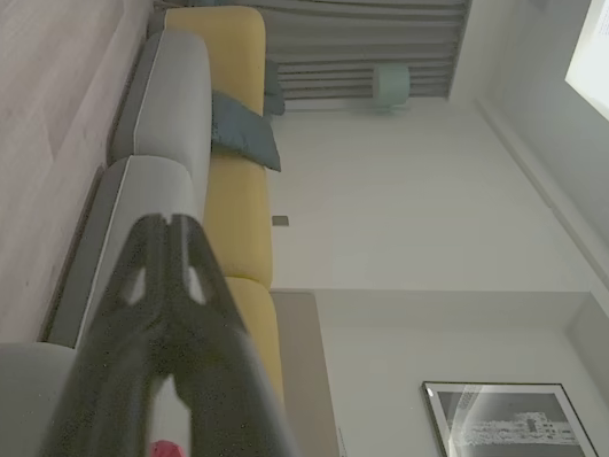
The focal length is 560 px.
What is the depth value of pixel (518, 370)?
The depth is 3.32 metres.
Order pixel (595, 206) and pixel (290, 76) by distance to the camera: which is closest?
Pixel (595, 206).
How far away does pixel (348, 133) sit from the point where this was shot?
4.33 metres or so.
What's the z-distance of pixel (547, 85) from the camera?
4.31 metres, roughly.
